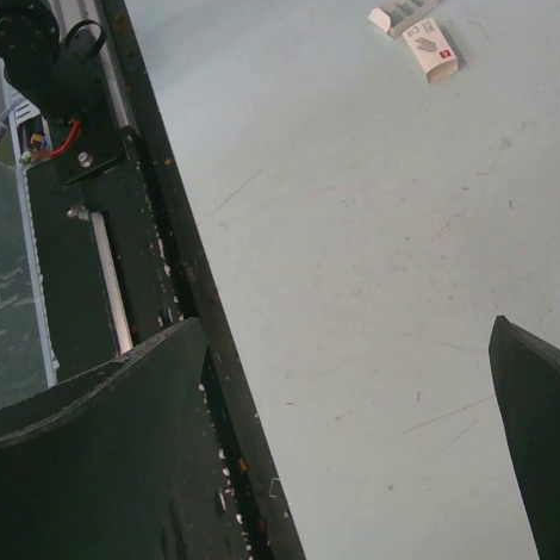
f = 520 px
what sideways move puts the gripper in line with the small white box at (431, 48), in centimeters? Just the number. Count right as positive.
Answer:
7.4
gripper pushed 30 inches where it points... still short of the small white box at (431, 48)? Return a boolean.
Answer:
False
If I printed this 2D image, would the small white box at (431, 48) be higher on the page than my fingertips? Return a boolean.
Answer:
True
